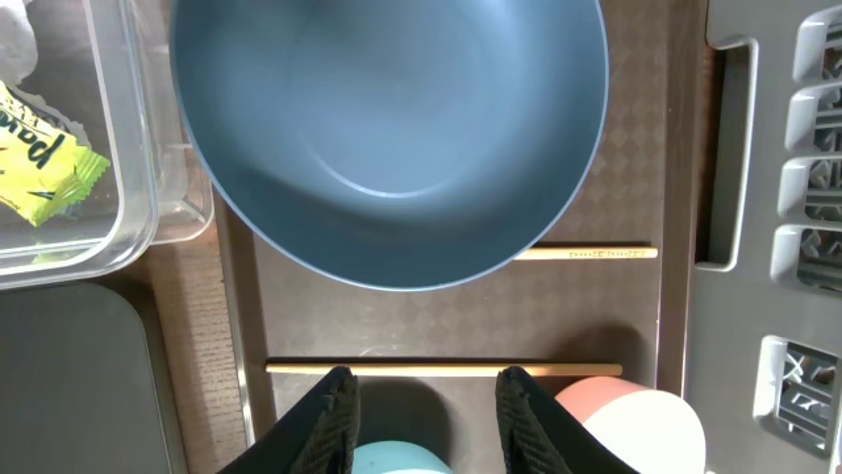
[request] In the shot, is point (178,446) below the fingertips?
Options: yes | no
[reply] yes
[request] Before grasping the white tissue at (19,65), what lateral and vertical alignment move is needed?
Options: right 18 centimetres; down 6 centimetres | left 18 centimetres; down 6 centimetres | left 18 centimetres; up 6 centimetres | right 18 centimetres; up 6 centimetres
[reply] left 18 centimetres; up 6 centimetres
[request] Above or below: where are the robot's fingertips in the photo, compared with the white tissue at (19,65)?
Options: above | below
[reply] below
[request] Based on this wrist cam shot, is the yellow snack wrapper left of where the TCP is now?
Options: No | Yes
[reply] Yes
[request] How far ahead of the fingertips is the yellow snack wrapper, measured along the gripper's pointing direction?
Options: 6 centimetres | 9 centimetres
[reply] 9 centimetres
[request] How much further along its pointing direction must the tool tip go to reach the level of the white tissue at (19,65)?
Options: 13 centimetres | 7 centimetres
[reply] 13 centimetres
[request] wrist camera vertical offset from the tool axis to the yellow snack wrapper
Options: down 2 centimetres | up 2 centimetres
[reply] up 2 centimetres
